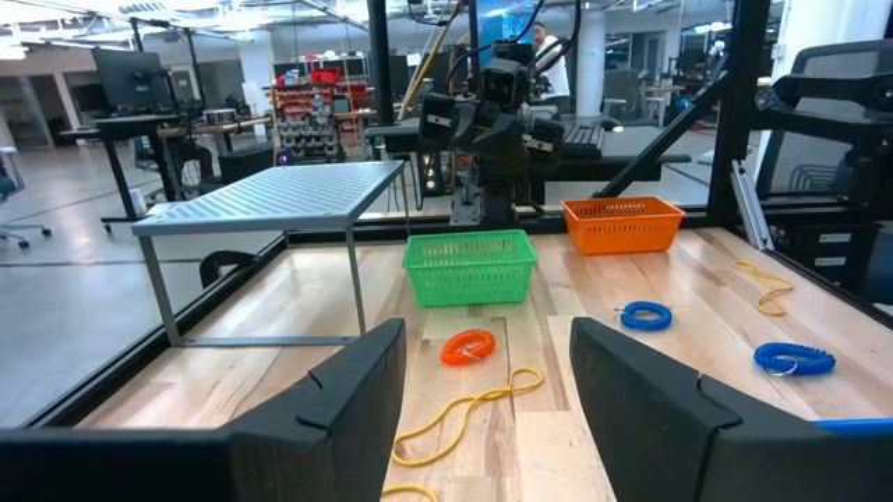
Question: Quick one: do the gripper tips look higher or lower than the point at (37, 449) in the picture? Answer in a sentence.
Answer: The gripper tips are higher in the picture.

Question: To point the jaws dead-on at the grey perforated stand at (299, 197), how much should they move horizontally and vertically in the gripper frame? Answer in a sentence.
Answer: To line the gripper up with the grey perforated stand at (299, 197) in its own frame, it should move 17 centimeters left and 5 centimeters down.

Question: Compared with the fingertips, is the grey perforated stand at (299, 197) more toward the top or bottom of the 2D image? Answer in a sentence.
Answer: The grey perforated stand at (299, 197) is closer to the top edge than the fingertips.

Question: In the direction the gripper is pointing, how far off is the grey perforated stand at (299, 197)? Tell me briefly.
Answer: 38 centimeters ahead.

